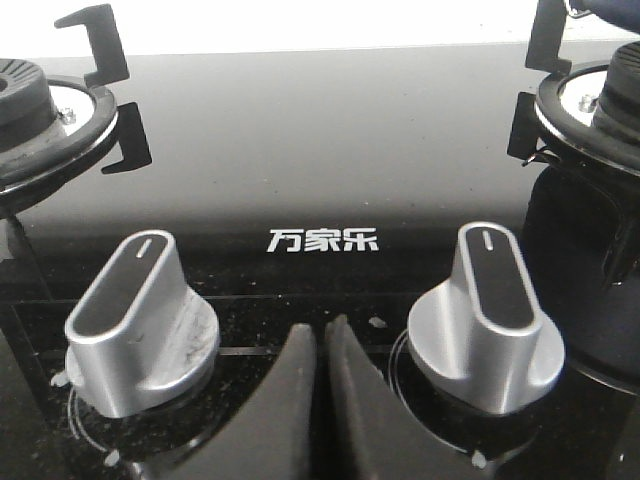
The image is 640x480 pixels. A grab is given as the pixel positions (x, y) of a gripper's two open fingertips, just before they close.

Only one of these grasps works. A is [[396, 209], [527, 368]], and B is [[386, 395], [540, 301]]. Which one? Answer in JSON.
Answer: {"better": "B", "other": "finger_hits_object"}

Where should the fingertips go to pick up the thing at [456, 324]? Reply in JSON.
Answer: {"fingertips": [[373, 322], [601, 387]]}

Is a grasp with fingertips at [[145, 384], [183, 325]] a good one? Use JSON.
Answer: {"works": false, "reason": "too_narrow"}

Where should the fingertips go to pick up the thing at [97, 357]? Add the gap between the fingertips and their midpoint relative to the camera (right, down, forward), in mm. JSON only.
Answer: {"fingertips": [[71, 451], [198, 280]], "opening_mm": 69, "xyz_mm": [-55, 42, 157]}

